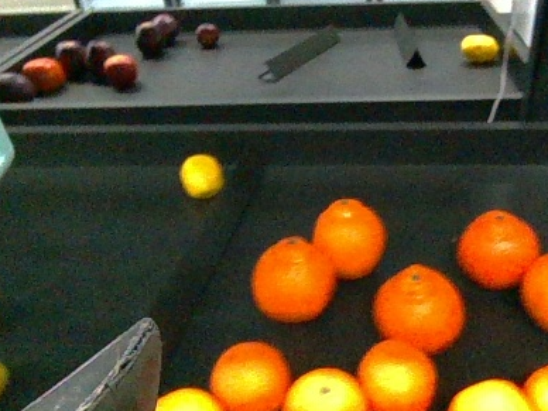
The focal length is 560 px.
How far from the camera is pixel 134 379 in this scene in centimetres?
8.9

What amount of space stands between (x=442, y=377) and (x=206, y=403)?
9.51 inches

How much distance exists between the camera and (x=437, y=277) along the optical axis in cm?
60.8

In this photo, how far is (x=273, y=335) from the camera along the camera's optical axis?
2.177ft

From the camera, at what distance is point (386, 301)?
1.964ft

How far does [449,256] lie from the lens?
0.75 m

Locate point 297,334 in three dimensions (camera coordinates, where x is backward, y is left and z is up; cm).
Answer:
(-65.9, -2.8, -15.1)

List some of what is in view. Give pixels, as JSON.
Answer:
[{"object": "raised divider", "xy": [211, 245]}, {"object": "yellow fruit", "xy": [479, 47]}]

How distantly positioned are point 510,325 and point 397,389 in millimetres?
197

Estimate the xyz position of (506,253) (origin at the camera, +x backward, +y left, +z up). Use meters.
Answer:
(-0.641, -0.276, -0.057)

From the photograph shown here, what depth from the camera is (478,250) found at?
0.66m

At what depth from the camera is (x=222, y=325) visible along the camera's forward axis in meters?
0.70

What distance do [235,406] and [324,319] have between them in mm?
182

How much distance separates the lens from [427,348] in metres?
0.57

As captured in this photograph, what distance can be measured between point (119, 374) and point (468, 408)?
46.2 cm
